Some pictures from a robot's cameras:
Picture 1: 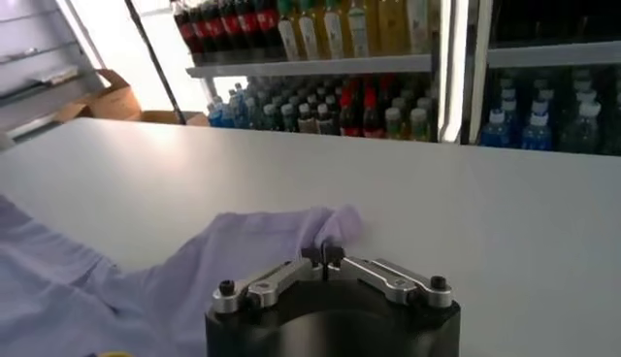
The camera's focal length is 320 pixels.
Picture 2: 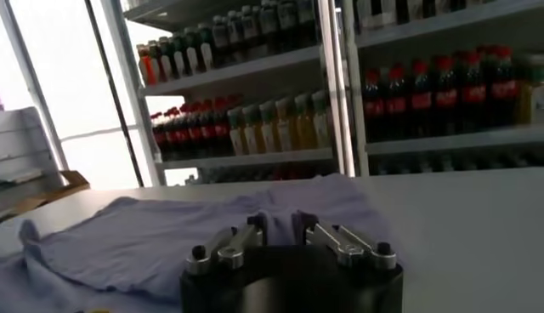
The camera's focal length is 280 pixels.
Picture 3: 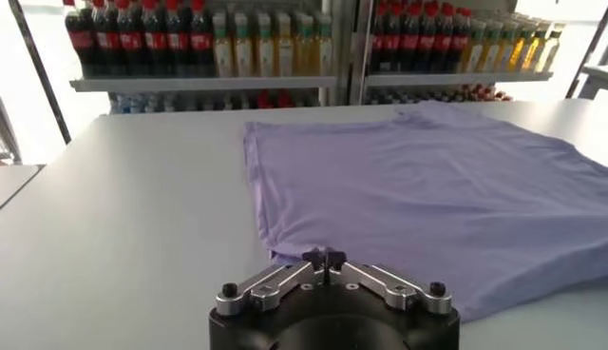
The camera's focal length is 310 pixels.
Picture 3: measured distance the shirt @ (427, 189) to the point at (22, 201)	499 millimeters
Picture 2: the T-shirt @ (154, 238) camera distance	415 millimeters
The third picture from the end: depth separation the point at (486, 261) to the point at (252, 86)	1011 millimeters
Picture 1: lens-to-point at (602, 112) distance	681 millimeters
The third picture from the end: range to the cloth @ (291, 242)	264 millimeters
